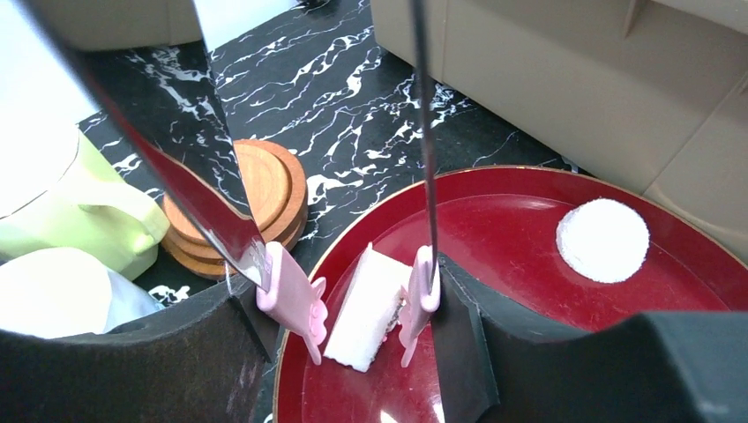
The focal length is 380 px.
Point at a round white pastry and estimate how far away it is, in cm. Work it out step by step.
Pixel: (602, 240)
Opposite edges: (573, 209), (636, 272)
Size in the image = sqrt((636 - 573)**2 + (272 - 209)**2) = 89 px
True size ~ 5.7 cm
Depth = focal length * true size / size in the image = 380 * 5.7 / 89 = 24.3 cm
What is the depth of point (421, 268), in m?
0.129
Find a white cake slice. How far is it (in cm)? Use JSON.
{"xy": [370, 304], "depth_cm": 23.1}
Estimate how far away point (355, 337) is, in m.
0.232
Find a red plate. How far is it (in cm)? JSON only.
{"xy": [520, 229], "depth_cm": 28.7}
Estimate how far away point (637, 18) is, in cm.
20.5
